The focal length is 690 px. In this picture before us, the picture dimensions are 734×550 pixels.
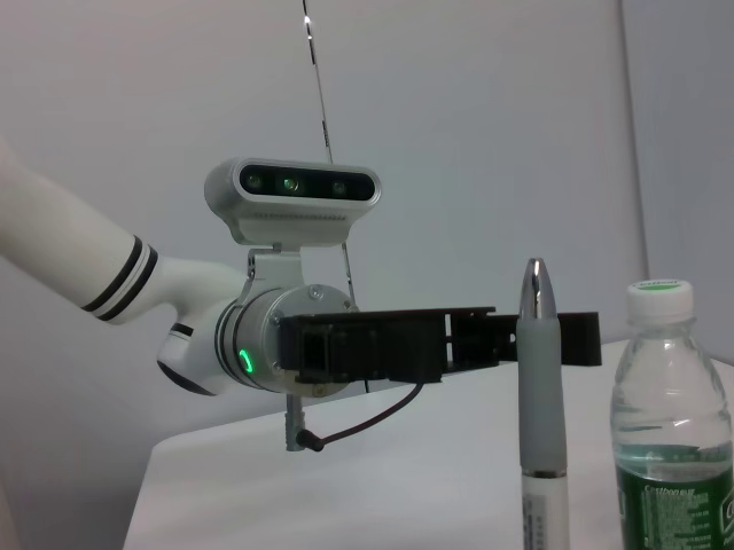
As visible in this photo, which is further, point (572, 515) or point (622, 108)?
point (622, 108)

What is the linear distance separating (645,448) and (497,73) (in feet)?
1.731

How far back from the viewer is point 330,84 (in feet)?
2.476

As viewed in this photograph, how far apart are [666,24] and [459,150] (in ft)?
0.801

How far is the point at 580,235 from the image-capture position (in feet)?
2.720

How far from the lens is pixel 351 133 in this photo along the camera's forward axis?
2.517 feet

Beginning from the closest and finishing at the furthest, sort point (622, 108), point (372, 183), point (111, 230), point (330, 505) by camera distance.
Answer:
point (372, 183) → point (111, 230) → point (330, 505) → point (622, 108)

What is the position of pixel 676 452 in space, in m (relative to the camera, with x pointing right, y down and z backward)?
(0.151, 0.088, -0.353)

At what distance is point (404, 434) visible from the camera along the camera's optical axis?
0.665 meters

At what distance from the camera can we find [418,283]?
0.809 m

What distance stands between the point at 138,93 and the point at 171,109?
0.035 m

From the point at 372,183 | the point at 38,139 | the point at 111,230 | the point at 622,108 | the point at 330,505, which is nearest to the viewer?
the point at 372,183

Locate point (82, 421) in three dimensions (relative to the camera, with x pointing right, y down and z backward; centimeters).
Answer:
(-31.1, 15.4, -74.5)

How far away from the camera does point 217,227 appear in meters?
0.749

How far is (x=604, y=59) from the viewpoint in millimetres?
798

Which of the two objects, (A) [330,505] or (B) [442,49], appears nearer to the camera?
(A) [330,505]

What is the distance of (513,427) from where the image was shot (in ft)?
2.110

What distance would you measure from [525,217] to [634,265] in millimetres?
151

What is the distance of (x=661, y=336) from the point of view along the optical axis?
35.5 centimetres

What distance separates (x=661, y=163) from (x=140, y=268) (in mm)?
581

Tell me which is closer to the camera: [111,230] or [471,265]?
[111,230]

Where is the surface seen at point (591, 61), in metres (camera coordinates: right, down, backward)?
(0.246, -0.245, -0.796)

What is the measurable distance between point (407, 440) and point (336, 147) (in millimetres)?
327
